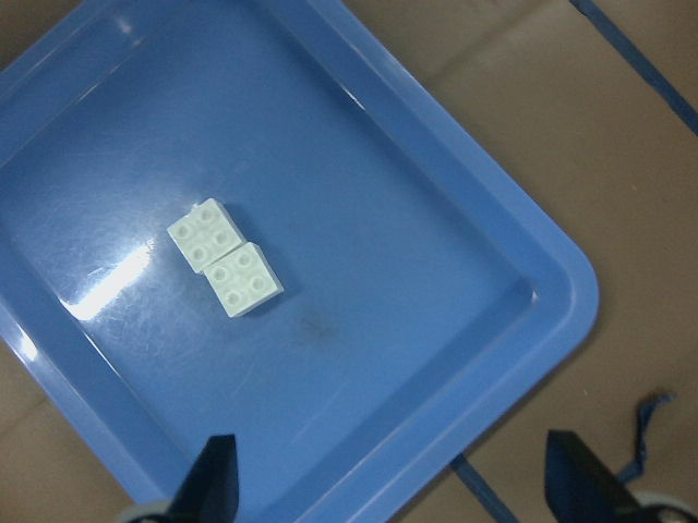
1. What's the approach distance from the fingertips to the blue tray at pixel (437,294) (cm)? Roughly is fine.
14 cm
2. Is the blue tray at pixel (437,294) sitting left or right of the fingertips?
Right
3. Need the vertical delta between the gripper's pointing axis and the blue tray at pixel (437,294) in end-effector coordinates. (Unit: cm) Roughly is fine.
2 cm up
